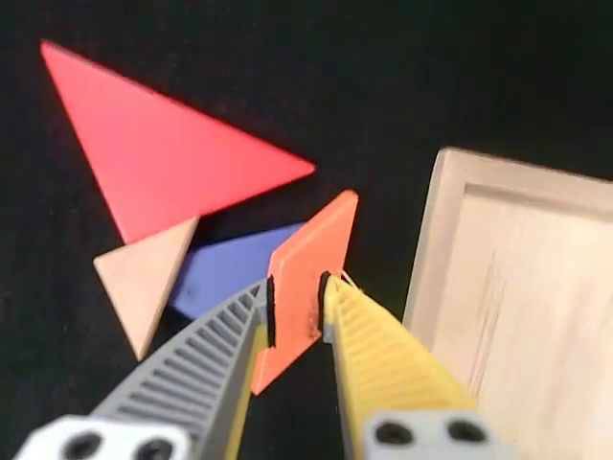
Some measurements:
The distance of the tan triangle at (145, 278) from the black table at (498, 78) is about 13.9 centimeters.
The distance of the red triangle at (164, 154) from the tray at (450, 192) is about 9.9 centimeters.
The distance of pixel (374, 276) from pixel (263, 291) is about 5.3 centimeters.
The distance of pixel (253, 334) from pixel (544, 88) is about 13.4 centimeters.
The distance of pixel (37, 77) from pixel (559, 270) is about 19.5 centimeters.
